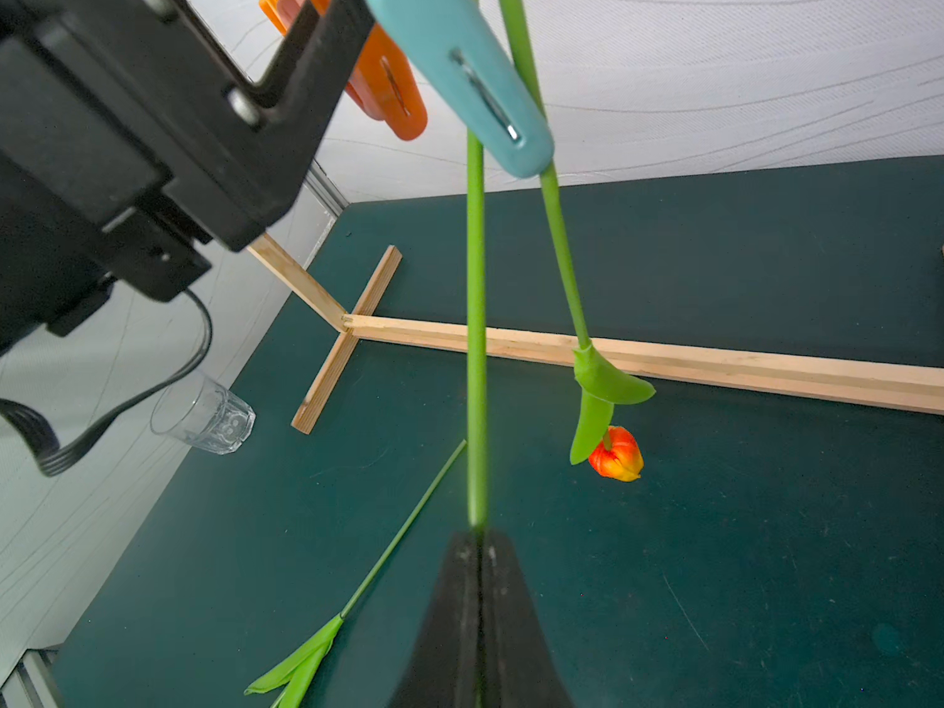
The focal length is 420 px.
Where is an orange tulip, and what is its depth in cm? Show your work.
Location: (618, 463)
Edge pixels: (607, 477), (633, 437)
Span in pixels = sqrt((633 - 607)**2 + (477 - 437)**2) = 48 px
Physical span ~ 3.5 cm
Depth = focal length * physical span / span in pixels = 420 * 3.5 / 48 = 30.6 cm
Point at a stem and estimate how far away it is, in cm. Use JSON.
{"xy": [442, 473], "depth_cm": 41.8}
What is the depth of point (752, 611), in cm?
27.3
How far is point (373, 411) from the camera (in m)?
0.504
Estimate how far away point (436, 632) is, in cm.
6.9
